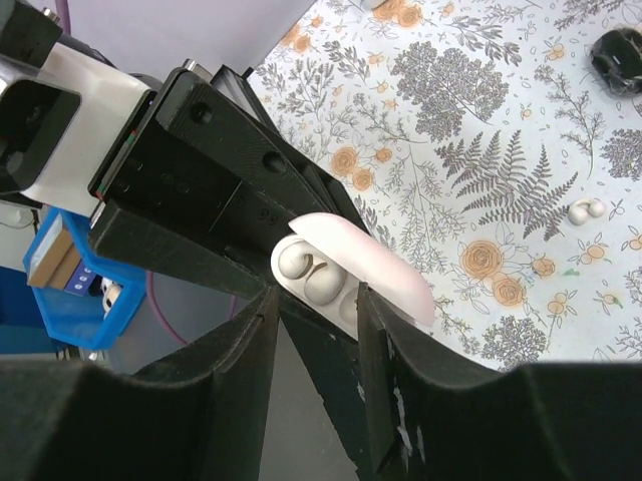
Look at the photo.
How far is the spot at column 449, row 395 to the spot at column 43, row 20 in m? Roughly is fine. 0.22 metres.
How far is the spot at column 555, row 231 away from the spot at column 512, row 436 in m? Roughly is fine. 0.40 metres.
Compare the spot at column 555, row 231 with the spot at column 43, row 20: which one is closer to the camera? The spot at column 43, row 20.
